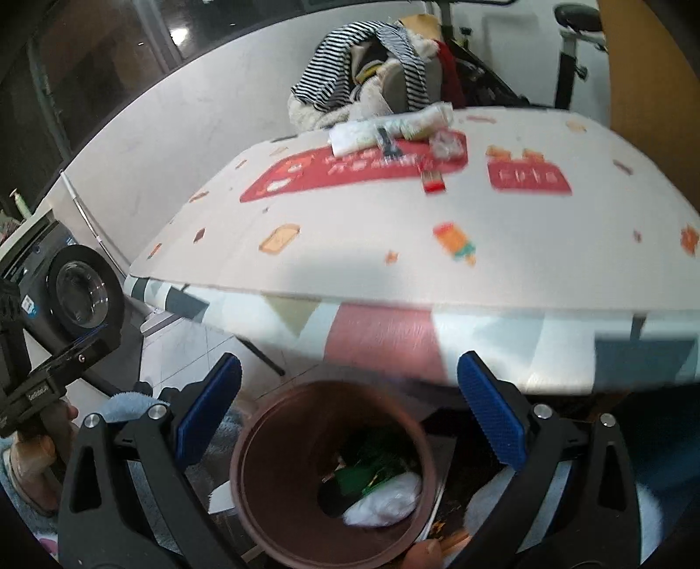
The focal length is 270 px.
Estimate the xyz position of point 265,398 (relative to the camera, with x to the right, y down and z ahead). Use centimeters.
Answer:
(-24.8, 34.7, 71.1)

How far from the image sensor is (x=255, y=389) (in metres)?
0.74

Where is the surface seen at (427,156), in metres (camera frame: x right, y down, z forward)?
(0.103, -0.164, 0.321)

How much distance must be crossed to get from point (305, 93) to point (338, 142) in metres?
0.69

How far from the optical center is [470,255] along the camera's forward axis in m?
0.19

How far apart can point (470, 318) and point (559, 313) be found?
61mm

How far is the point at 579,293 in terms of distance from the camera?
0.431 ft

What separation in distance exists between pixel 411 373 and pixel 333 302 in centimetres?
7.9

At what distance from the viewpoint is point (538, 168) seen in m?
0.23

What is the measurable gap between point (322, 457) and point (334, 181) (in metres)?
0.48

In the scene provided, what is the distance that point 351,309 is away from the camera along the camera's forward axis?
0.19m

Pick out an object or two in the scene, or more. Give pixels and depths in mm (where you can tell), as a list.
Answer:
- washing machine [66,289]
- packets [385,129]: 387 mm
- red wrapper [433,182]: 256 mm

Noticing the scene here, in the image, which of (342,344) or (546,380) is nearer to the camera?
(546,380)

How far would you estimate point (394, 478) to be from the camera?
33.9 cm

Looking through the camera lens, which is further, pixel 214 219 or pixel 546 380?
pixel 214 219

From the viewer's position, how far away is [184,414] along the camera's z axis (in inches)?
2.47

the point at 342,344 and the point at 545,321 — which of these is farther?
the point at 342,344

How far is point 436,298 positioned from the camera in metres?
0.17
